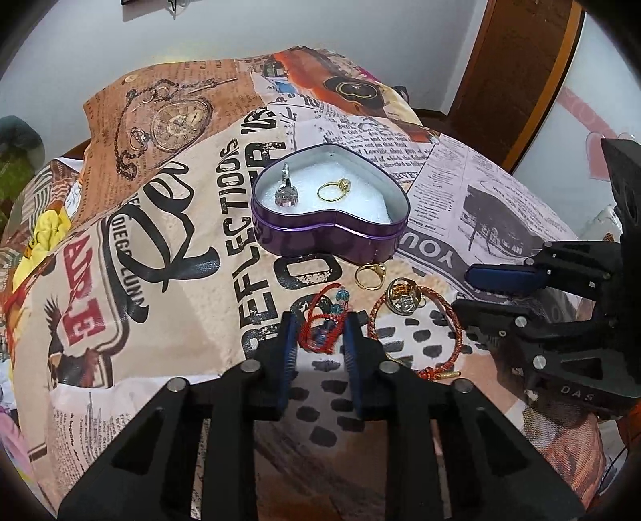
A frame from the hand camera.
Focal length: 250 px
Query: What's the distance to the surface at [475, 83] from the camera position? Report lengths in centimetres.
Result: About 126.6 centimetres.
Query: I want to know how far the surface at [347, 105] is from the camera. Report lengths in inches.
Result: Approximately 19.4 inches.
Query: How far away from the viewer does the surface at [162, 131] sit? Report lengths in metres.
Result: 0.340 metres, roughly.
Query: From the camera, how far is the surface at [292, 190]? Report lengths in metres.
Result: The camera is 0.157 metres from the surface at [292, 190].
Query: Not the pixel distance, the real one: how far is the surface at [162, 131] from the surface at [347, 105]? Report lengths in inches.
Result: About 15.9 inches.
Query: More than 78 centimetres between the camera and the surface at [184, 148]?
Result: no
